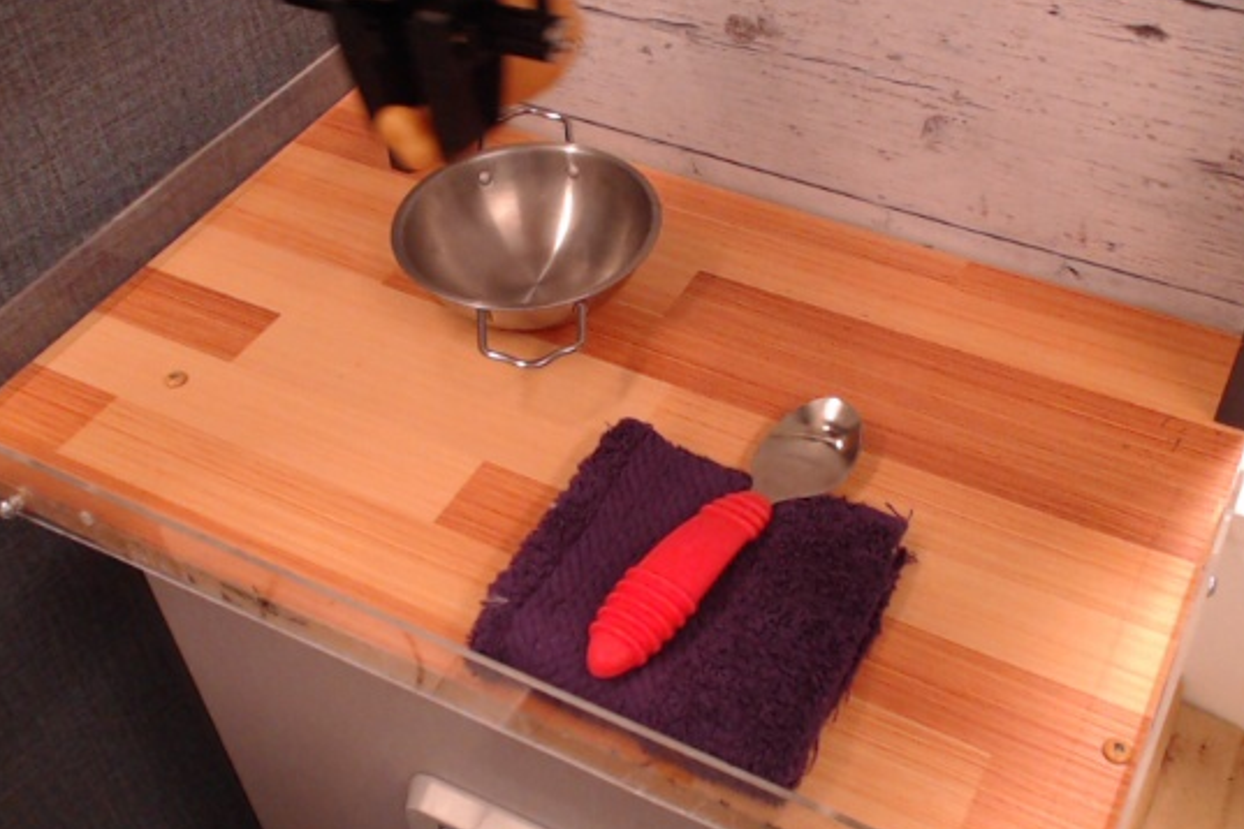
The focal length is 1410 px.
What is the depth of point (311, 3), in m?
0.438
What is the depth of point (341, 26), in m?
0.424
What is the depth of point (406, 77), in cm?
44.6
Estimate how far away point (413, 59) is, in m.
0.446
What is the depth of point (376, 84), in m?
0.434
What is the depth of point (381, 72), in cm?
43.4
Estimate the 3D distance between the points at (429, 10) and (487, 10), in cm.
1.8
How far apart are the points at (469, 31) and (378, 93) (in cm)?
4.5
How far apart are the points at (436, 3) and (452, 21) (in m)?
0.019
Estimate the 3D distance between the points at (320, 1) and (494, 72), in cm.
5.7
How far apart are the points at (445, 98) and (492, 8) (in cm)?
3.0
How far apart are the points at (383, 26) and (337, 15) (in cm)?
1.4
